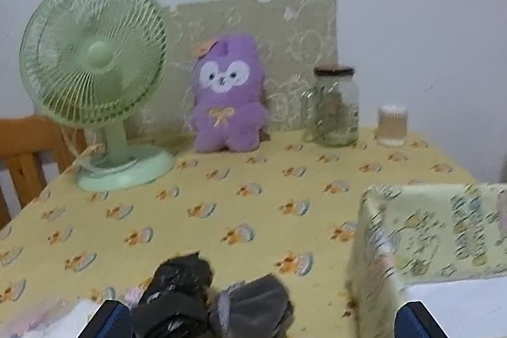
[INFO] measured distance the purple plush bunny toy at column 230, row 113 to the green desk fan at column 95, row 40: 10.9 inches
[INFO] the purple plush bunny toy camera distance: 24.5 inches
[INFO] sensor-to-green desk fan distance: 15.9 inches
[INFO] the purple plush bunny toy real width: 4.7 inches
